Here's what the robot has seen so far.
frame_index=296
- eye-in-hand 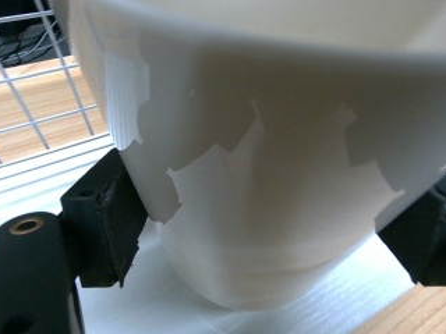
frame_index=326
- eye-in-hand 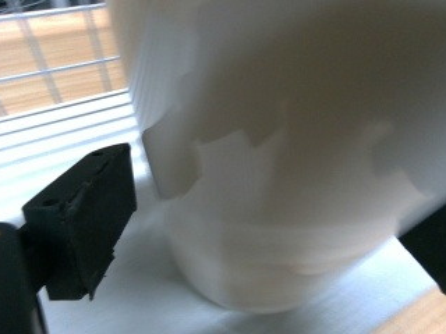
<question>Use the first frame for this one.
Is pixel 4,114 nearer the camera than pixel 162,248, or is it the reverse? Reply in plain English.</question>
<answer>For pixel 4,114 versus pixel 162,248, closer to the camera is pixel 162,248.</answer>
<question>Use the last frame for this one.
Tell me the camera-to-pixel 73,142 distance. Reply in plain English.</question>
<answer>Pixel 73,142 appears at a camera distance of 0.15 m.</answer>
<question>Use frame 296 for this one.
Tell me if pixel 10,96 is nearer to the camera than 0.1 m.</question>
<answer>No.</answer>
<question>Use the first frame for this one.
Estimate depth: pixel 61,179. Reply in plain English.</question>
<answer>Pixel 61,179 has a depth from the camera of 0.17 m.</answer>
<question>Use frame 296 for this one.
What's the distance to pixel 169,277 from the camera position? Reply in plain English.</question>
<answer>The distance between the lens and pixel 169,277 is 0.13 m.</answer>
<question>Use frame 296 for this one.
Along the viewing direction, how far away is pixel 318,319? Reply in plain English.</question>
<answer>The camera sees pixel 318,319 at a depth of 0.12 m.</answer>
